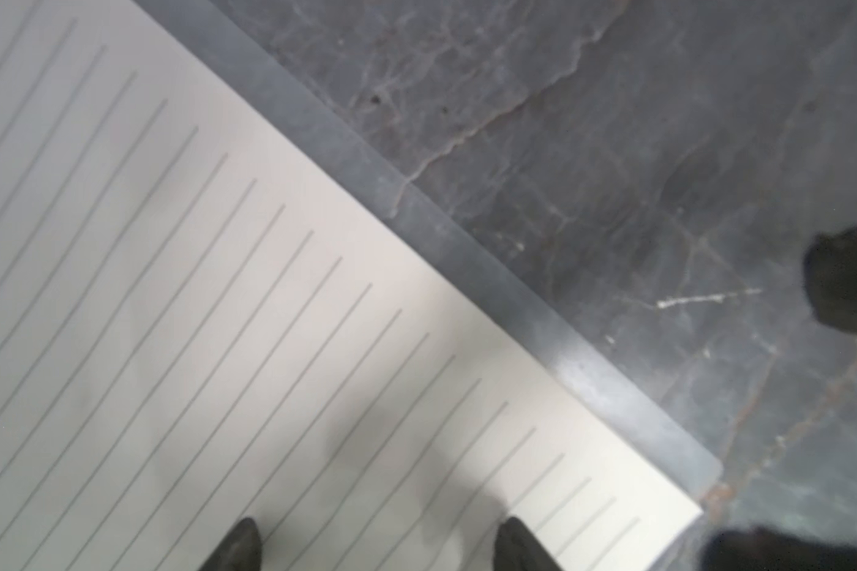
(1) So is the top lined page left of the fingers, or right of them? Format: JSON
Solution: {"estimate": "left"}
(2) How far to go forward till I'm level with the top lined page? Report lengths in inches. Format: JSON
Solution: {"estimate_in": 0.8}
(3) Quick one: in the hand's frame, is the top lined page up or down from the tool line, and how far? Report lengths in inches. Format: JSON Positive means up.
Solution: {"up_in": 1.4}
